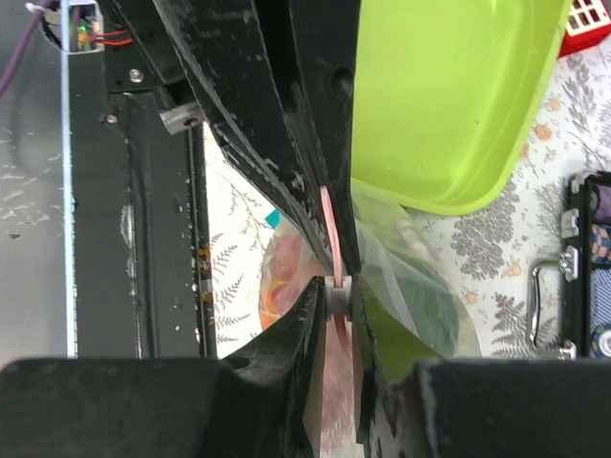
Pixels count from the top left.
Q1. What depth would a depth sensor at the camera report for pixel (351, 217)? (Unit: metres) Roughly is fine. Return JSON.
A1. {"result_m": 0.15}

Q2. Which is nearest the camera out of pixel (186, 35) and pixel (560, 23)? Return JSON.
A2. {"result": "pixel (186, 35)"}

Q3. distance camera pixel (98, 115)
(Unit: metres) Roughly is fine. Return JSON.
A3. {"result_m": 0.46}

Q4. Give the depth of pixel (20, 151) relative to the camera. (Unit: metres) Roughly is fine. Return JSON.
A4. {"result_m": 0.46}

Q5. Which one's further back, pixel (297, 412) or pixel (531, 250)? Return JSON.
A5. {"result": "pixel (531, 250)"}

